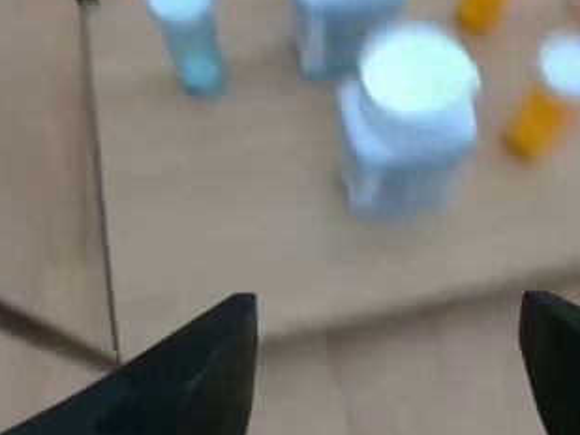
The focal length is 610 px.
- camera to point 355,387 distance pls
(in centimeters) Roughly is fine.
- 29 centimeters
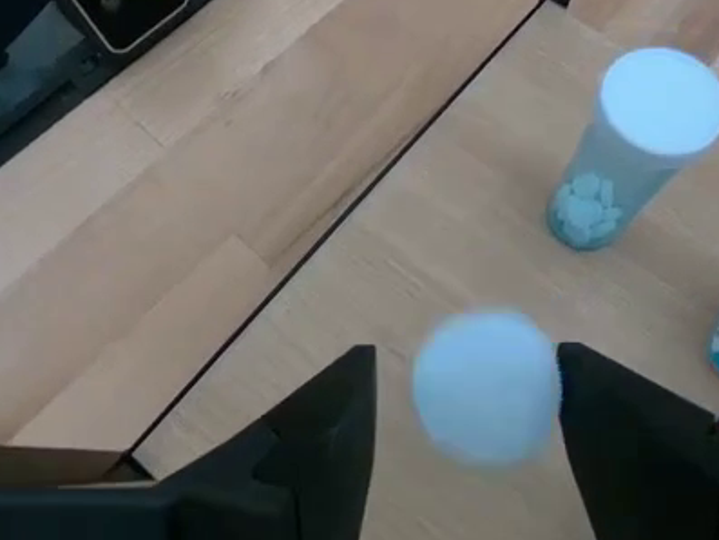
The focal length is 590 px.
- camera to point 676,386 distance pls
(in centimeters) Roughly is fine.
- 15 centimeters
